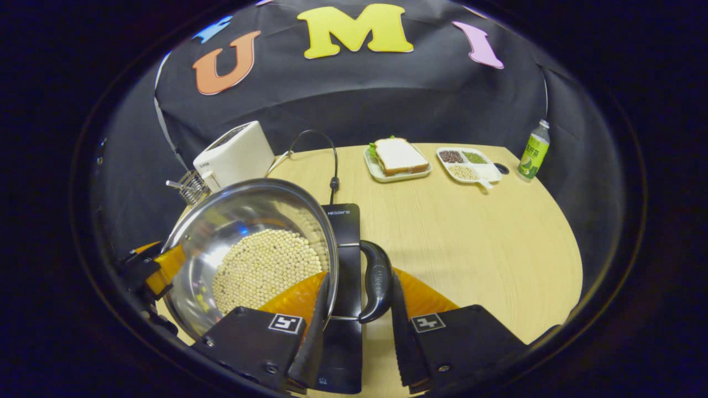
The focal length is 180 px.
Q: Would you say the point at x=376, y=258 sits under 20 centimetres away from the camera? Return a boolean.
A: true
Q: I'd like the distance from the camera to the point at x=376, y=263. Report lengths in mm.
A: The camera is 134 millimetres from the point at x=376, y=263.
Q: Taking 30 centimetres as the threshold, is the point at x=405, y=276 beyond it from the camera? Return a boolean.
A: false
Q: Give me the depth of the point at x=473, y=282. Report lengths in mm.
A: The camera is 205 millimetres from the point at x=473, y=282.
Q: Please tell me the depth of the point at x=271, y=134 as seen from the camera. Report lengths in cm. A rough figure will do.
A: Somewhere near 56 centimetres.
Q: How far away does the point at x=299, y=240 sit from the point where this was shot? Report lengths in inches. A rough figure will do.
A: Around 9 inches.
